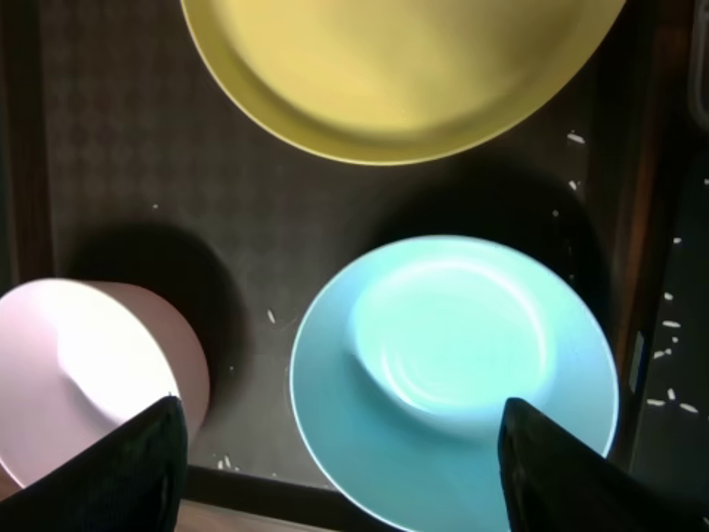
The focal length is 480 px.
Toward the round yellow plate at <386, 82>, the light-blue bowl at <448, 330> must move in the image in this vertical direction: up.
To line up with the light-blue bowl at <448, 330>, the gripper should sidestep right.
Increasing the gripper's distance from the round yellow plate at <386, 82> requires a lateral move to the left.
